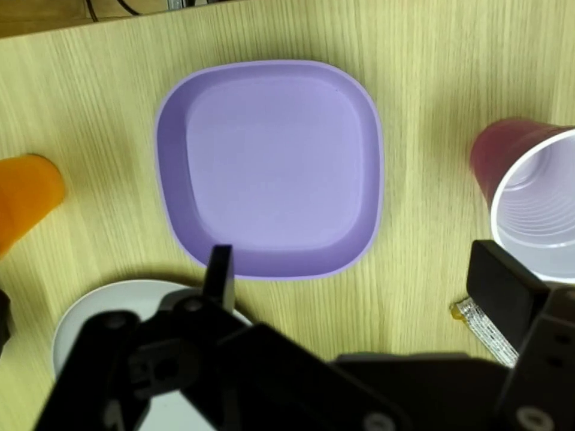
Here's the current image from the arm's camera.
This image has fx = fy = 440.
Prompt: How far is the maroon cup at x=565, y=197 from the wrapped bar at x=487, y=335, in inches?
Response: About 5.6 inches.

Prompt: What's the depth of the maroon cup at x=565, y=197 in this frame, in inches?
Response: About 12.5 inches.

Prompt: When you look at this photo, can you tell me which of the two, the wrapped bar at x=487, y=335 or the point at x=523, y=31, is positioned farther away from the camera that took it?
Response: The wrapped bar at x=487, y=335.

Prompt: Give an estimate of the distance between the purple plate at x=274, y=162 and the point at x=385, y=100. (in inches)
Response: About 4.1 inches.

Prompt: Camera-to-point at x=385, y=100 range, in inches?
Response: About 13.8 inches.

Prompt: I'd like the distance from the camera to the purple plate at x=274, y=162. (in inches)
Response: About 14.9 inches.

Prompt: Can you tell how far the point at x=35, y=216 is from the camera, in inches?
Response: About 14.4 inches.

